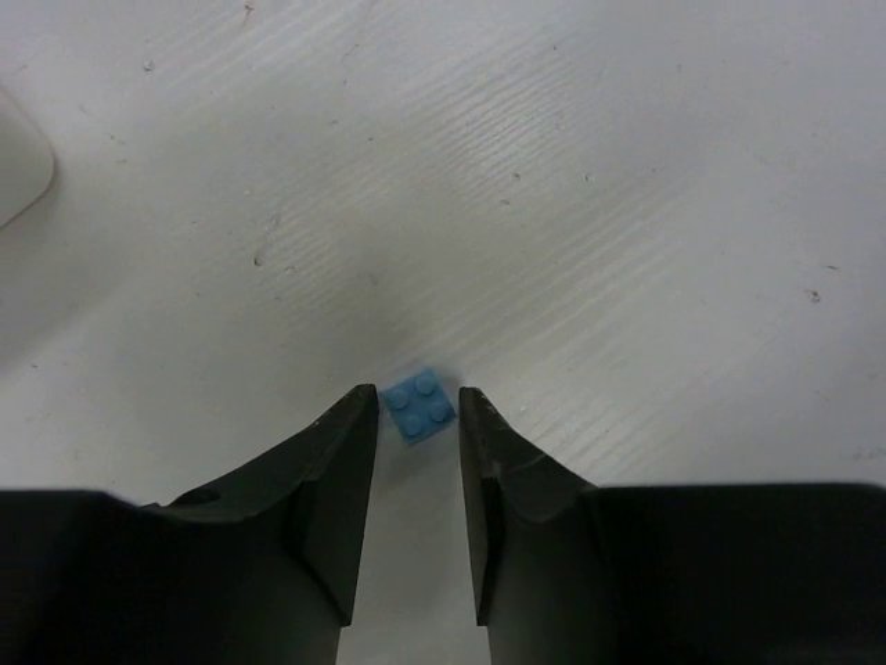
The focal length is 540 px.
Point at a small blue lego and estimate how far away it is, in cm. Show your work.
Position in the image: (420, 408)
Opposite edges: (406, 380), (433, 434)
Apparent size = √((433 − 406)² + (434 − 380)²) = 60 px
Actual size ≈ 1.7 cm
Distance from the camera = focal length × actual size / apparent size = 540 × 1.7 / 60 = 15.3 cm
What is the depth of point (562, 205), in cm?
16.1
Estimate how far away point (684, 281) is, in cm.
16.4
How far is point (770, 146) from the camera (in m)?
0.167
